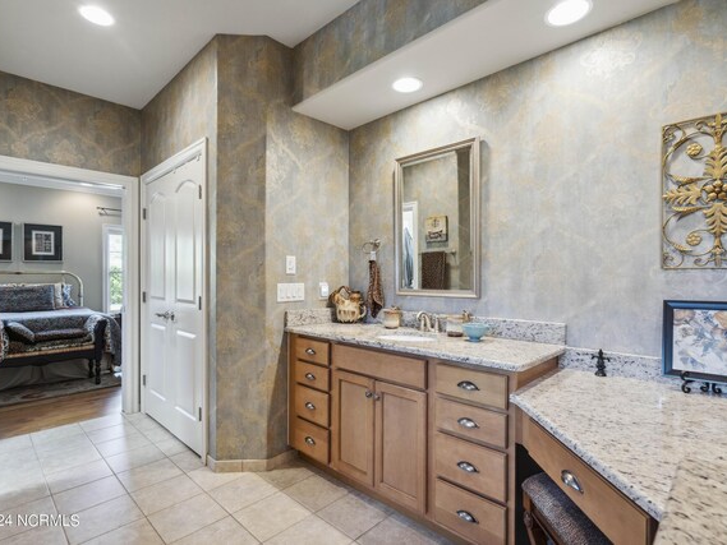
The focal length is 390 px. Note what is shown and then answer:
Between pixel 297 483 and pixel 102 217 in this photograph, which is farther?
pixel 102 217

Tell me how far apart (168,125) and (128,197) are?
83 centimetres

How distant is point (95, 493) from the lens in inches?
88.6

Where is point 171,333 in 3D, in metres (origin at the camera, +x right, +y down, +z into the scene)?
(-1.45, 0.46, 3.01)

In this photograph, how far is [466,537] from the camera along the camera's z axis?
1.65m

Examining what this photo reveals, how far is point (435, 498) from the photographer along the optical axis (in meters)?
1.77

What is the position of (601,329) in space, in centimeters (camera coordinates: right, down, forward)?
(110, 27, 178)

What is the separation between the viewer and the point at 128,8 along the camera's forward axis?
7.31ft

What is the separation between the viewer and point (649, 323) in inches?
64.8

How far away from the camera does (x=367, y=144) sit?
2878 millimetres

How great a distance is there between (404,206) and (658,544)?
227 cm

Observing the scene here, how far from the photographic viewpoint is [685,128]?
5.14 feet

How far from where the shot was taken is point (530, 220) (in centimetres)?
203

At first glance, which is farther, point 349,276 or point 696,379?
point 349,276

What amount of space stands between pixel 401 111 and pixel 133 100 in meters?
2.36

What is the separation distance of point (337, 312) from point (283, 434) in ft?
2.85

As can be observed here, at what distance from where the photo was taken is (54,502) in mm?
2167

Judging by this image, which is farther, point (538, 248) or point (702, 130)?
point (538, 248)

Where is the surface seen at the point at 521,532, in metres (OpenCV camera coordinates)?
(0.61, 1.00, 1.49)

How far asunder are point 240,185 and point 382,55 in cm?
113

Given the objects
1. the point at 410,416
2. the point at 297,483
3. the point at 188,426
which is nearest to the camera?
the point at 410,416

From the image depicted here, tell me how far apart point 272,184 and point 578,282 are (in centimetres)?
185

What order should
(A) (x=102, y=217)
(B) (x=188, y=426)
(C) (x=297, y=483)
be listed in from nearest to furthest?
(C) (x=297, y=483) < (B) (x=188, y=426) < (A) (x=102, y=217)
